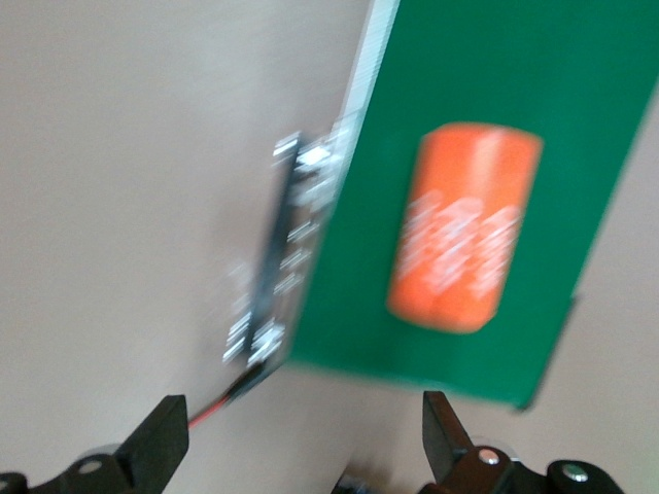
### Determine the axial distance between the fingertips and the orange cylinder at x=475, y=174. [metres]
0.027 metres

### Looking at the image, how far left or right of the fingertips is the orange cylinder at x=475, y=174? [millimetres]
right 76 millimetres

